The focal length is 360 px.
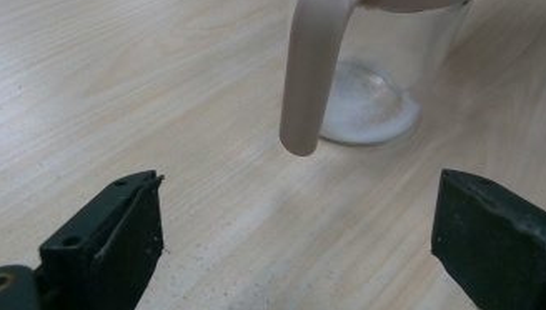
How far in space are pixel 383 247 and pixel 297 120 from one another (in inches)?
2.60

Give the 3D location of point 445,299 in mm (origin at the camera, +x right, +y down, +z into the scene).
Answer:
(68, 57, 140)

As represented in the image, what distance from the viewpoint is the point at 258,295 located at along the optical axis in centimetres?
13.8

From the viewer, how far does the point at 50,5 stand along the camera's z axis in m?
0.27

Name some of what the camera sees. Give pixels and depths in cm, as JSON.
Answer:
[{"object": "pitcher", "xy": [375, 70], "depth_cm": 15.8}]

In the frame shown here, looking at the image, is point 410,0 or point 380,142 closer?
point 410,0

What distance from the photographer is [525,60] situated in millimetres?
246

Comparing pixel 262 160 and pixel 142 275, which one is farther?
pixel 262 160

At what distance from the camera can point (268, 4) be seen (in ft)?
0.93

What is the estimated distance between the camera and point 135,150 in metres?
0.18

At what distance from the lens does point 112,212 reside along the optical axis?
7.3 cm

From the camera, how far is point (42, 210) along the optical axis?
0.16m

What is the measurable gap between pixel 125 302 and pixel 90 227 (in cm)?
1.9

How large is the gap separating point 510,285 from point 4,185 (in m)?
0.20

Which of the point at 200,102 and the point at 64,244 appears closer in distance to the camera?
the point at 64,244

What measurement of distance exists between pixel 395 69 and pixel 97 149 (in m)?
0.15

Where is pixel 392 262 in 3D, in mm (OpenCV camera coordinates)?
(49, 45, 149)

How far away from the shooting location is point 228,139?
0.19m
